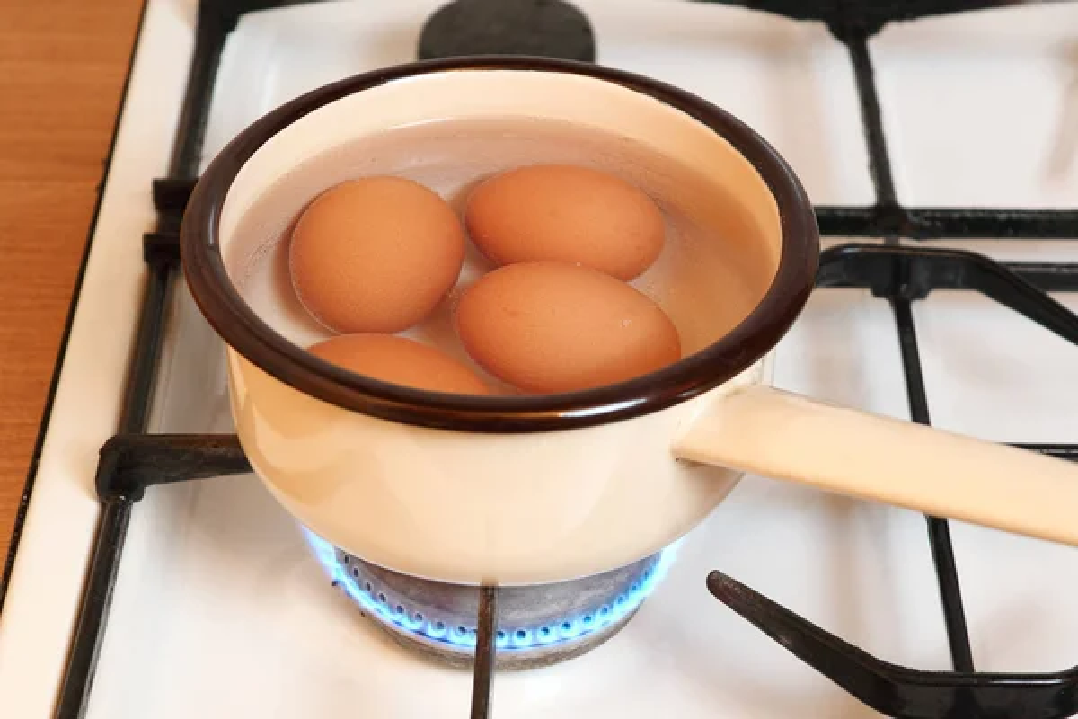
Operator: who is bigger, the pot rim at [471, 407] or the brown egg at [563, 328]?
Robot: pot rim
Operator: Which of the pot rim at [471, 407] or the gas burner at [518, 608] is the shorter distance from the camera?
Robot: pot rim
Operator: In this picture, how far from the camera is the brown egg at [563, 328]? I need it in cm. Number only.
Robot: 51
